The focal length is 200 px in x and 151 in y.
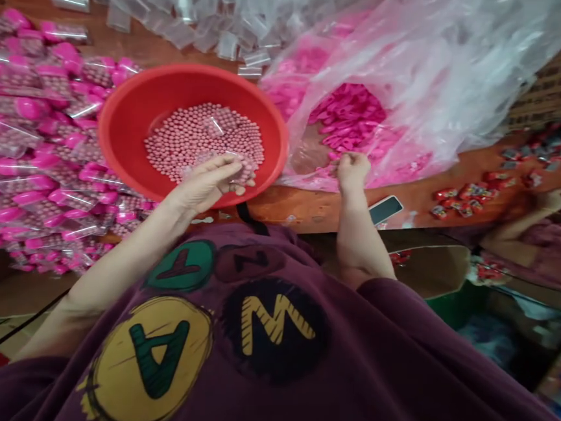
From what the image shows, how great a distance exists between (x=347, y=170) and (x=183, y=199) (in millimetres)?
328

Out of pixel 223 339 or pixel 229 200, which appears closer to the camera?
pixel 223 339

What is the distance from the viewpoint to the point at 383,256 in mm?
372

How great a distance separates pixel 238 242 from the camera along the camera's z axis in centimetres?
31.3

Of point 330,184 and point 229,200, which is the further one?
point 330,184

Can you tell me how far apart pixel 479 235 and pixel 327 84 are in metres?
1.097

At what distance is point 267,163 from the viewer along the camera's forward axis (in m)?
0.456

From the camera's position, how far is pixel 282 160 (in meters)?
0.430

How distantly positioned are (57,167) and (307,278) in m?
0.475

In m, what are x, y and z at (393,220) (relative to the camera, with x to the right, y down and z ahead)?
(0.370, 0.040, 0.724)

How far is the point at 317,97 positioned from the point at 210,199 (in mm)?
277

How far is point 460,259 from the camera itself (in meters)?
0.978

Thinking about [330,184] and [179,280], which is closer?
[179,280]

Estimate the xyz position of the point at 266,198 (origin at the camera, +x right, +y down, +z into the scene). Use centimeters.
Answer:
(-3.8, -4.5, 55.1)

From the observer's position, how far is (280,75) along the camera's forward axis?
15.74 inches

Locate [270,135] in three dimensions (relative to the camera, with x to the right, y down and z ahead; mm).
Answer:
(-21, -216, 429)

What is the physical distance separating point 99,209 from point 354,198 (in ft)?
1.829

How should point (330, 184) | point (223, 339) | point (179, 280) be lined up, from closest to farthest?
point (223, 339)
point (179, 280)
point (330, 184)

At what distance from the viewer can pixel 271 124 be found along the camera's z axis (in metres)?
0.398

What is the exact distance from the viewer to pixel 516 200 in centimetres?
91.7

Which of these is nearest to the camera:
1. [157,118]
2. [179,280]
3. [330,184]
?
[179,280]

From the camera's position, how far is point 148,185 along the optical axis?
364 mm

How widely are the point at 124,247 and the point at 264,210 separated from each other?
1.155ft
